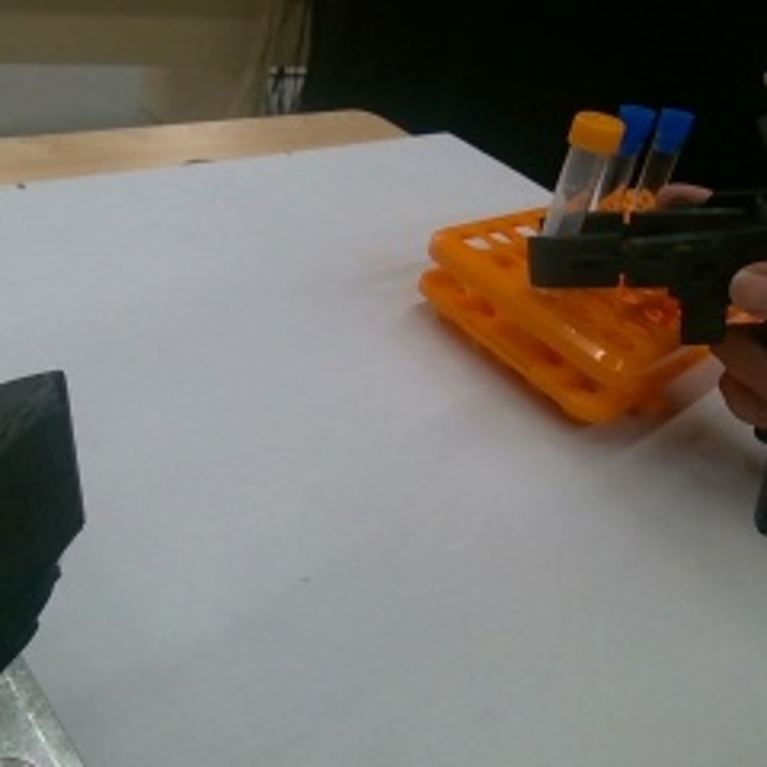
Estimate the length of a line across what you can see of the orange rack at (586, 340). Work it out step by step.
Real size ≈ 13.3 cm
Edge pixels: (453, 227), (660, 388)
Size in the image = √((660 − 453)² + (388 − 227)²) = 262 px
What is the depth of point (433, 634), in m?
0.233
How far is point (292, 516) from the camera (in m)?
0.257
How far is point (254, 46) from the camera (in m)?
1.772
